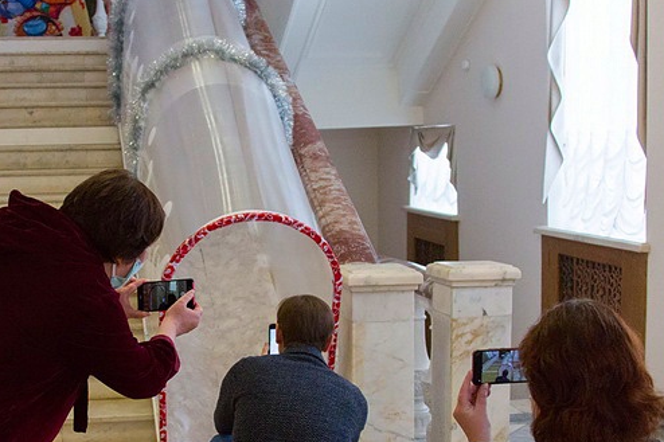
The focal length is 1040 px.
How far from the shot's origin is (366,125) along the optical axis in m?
9.01

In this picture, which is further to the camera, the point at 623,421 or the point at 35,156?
the point at 35,156

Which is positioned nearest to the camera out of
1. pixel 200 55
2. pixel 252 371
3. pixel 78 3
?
pixel 252 371

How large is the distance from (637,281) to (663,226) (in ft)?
1.37

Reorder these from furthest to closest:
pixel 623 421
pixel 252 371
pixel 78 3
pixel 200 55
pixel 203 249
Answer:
pixel 78 3, pixel 200 55, pixel 203 249, pixel 252 371, pixel 623 421

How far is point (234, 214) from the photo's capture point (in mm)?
3787

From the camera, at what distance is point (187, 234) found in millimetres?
4255

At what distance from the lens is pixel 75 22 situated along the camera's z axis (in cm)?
1004

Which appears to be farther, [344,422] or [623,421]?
[344,422]

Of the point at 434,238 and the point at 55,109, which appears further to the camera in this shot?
the point at 434,238

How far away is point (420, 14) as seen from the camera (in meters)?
8.25

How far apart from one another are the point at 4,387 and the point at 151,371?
0.28m

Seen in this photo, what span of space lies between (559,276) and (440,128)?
92.8 inches

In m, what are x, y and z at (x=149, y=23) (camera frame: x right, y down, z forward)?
(-1.05, -1.14, 5.98)

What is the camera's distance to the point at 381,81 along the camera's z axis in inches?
356

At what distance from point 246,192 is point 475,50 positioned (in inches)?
163

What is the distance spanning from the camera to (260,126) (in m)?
4.78

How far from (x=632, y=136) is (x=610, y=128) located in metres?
0.23

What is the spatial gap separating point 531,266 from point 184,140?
341 centimetres

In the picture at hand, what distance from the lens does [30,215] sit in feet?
6.30

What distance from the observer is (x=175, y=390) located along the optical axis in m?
3.99

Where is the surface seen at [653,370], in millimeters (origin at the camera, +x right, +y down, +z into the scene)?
(1729, 809, 5746)

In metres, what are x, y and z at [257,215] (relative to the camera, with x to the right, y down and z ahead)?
(-0.27, -0.02, 3.75)
